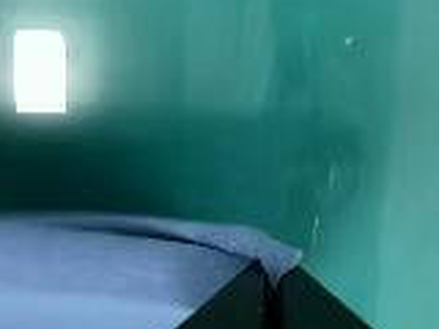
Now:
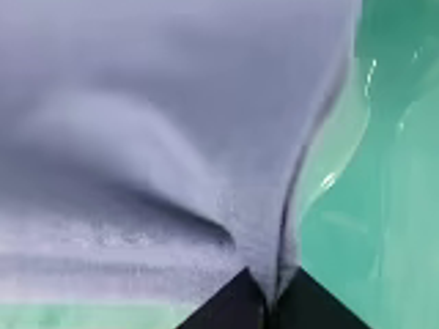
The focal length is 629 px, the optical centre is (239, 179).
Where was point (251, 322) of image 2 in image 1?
on the gripper
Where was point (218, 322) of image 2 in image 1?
on the gripper
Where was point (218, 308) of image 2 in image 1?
on the gripper
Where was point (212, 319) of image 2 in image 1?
on the gripper
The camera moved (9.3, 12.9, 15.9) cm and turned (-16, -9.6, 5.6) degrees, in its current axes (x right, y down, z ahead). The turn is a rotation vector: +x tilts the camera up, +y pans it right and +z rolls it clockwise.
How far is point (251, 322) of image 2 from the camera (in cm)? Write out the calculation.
Same point in image 1: it moves with the camera, so can't triangulate
Depth ≈ 12.3 cm
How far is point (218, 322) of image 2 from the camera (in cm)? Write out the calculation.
Same point in image 1: it moves with the camera, so can't triangulate
Depth ≈ 12.3 cm
